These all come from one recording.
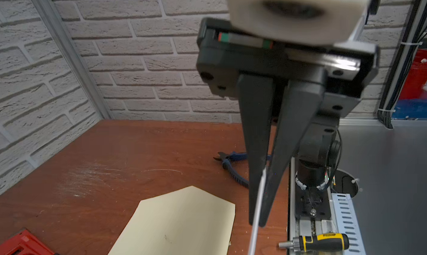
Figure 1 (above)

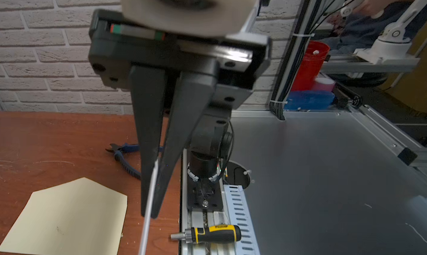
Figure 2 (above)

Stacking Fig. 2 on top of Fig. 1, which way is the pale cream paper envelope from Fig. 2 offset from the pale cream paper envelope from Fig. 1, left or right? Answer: left
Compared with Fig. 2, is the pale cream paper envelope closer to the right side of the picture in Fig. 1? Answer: yes
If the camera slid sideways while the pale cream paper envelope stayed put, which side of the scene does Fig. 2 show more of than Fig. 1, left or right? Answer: right
